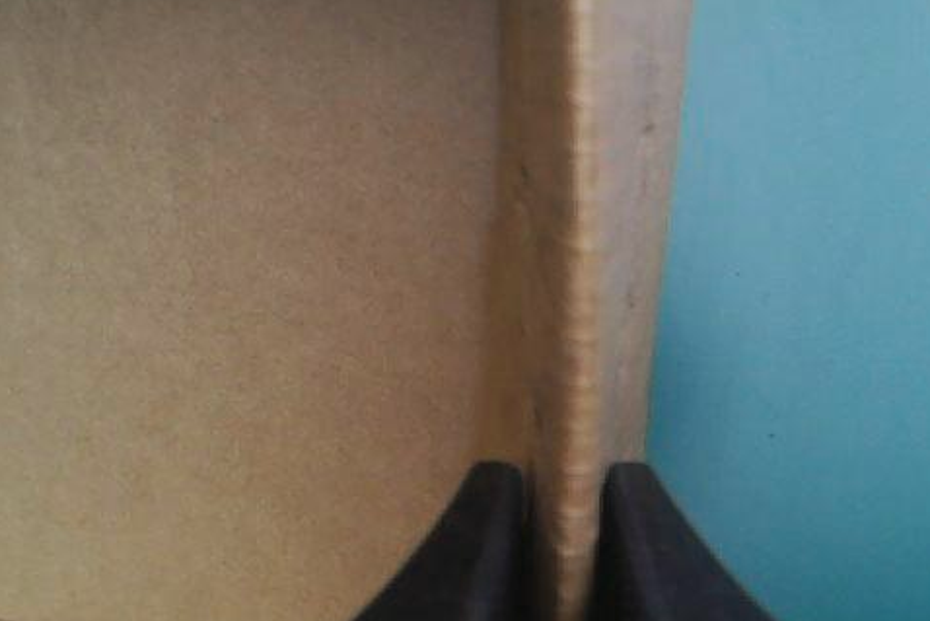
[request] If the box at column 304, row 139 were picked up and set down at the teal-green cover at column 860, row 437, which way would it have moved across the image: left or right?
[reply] Right
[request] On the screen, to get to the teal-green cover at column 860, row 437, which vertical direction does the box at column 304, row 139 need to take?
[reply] Down
